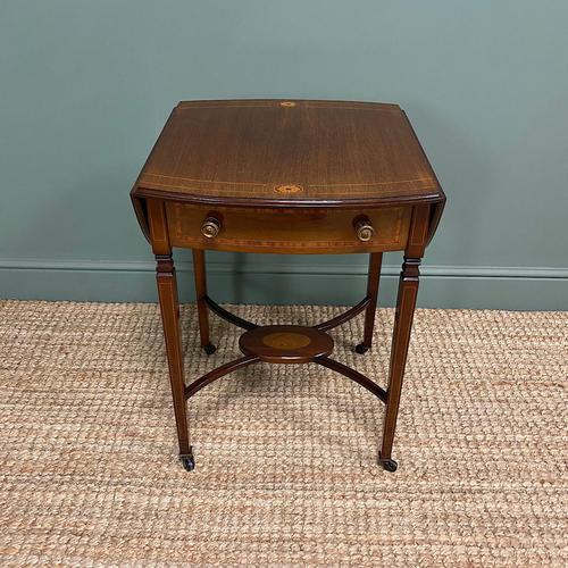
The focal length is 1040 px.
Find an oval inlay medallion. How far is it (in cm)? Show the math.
Pixel: (286, 340)
Edge pixels: (262, 340), (310, 341)
Size in the image = sqrt((310 - 262)**2 + (341 - 340)**2) = 48 px
Real size ~ 10.5 cm
Distance = focal length * real size / size in the image = 1040 * 10.5 / 48 = 227.5 cm
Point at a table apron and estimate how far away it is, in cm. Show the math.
Pixel: (287, 228)
Edge pixels: (167, 226), (408, 231)
Size in the image = sqrt((408 - 167)**2 + (231 - 226)**2) = 241 px
Real size ~ 44.3 cm
Distance = focal length * real size / size in the image = 1040 * 44.3 / 241 = 191.2 cm
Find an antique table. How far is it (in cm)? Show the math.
Pixel: (287, 213)
Edge pixels: (236, 100), (390, 468)
Size in the image = sqrt((390 - 236)**2 + (468 - 100)**2) = 399 px
Real size ~ 74.0 cm
Distance = focal length * real size / size in the image = 1040 * 74.0 / 399 = 192.9 cm
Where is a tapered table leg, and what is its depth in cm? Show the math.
Pixel: (174, 350)
Edge pixels: (163, 255), (188, 468)
Size in the image = sqrt((188 - 163)**2 + (468 - 255)**2) = 214 px
Real size ~ 42.1 cm
Distance = focal length * real size / size in the image = 1040 * 42.1 / 214 = 204.6 cm
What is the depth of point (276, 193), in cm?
184.3
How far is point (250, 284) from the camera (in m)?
2.724
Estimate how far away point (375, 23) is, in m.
2.327
